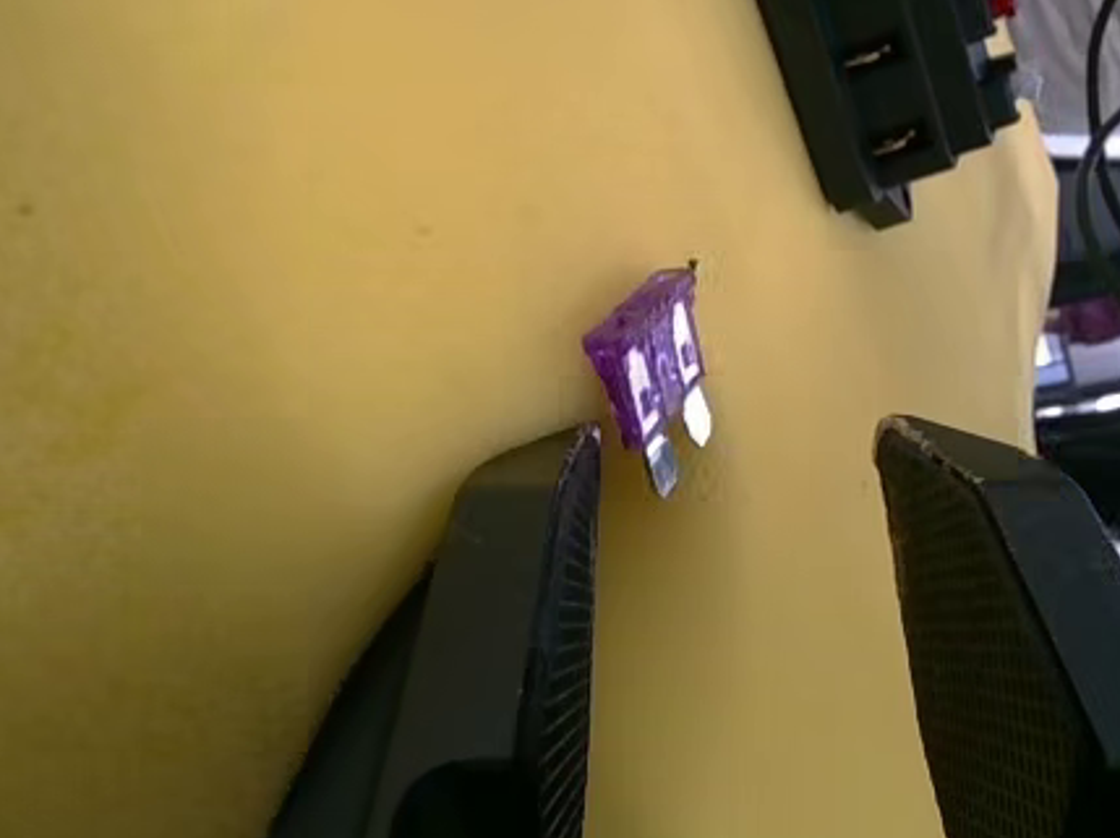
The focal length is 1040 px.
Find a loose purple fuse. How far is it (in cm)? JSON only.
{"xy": [653, 356], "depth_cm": 10.7}
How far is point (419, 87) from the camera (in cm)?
9.2
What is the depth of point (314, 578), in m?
0.07
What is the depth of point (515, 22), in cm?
10.6
